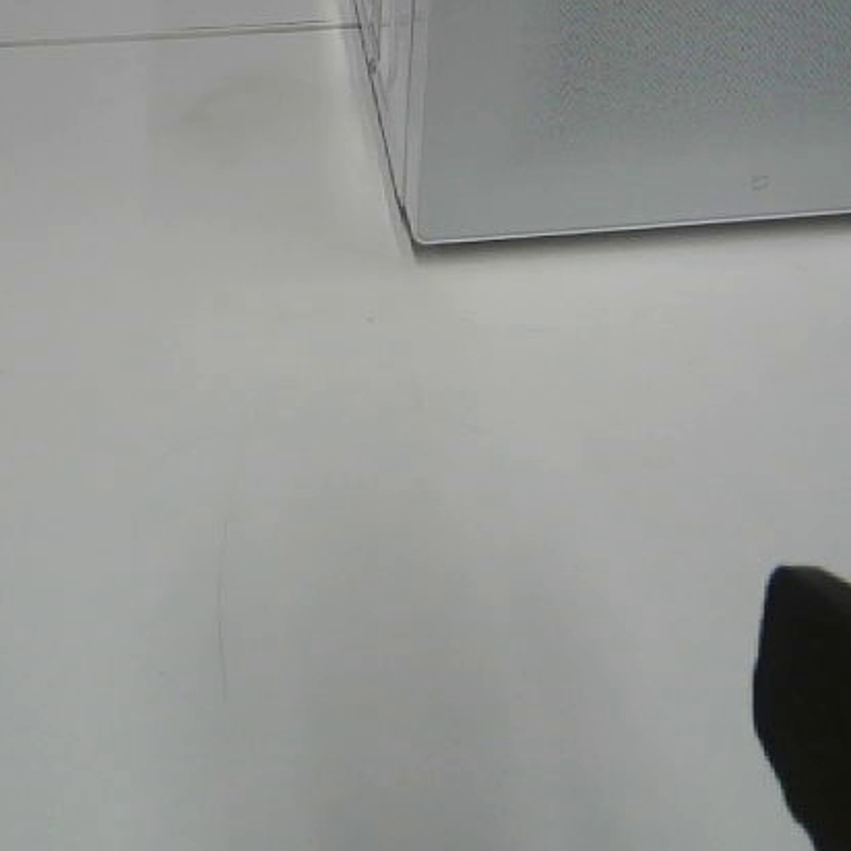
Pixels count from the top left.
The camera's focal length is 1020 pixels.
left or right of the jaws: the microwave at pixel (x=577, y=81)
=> right
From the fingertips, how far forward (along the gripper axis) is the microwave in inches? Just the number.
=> 15.0
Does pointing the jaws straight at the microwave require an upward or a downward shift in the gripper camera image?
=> up
